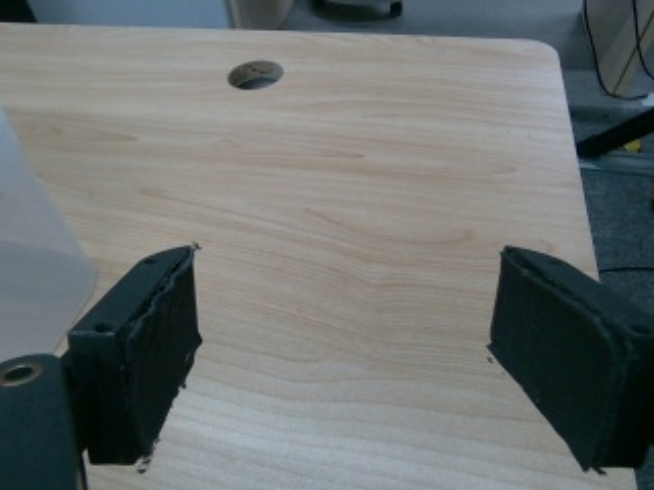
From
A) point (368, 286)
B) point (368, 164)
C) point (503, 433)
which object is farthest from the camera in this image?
point (368, 164)

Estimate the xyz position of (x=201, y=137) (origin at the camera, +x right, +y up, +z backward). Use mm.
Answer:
(-95, 81, -332)

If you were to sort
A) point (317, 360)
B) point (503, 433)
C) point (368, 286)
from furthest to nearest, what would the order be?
point (368, 286), point (317, 360), point (503, 433)

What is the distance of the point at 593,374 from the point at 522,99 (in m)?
0.32

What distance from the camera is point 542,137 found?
12.15 inches

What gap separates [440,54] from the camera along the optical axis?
15.35 inches

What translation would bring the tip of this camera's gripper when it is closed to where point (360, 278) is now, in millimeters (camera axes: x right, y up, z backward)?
(14, -12, -128)

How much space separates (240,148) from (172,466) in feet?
0.70

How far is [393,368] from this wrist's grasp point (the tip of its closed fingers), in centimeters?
11.0

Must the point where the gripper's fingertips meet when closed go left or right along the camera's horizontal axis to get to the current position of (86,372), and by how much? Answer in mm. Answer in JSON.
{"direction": "left", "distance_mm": 39}

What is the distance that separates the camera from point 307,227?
26.7 centimetres

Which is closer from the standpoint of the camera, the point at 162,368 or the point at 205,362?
the point at 162,368

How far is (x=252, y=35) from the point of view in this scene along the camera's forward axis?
43.9cm

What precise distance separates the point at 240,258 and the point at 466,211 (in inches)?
5.38

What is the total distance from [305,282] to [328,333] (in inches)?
1.32

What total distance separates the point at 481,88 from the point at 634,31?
1.19m

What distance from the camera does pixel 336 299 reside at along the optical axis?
9.17 inches

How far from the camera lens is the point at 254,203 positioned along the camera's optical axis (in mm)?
282

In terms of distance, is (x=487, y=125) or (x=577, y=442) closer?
(x=577, y=442)

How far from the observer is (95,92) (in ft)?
1.27

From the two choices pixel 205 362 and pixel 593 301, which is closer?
pixel 593 301

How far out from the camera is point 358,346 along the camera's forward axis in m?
0.21

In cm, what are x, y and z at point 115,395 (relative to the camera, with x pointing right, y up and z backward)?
(-3.2, -2.2, -6.5)

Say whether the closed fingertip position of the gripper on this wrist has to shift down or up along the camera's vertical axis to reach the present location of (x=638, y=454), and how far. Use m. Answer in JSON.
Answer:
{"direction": "down", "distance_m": 0.026}

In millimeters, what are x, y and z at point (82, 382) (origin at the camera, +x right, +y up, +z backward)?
(-36, -20, -64)

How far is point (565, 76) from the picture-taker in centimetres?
139.7

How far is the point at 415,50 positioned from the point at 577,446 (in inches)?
15.11
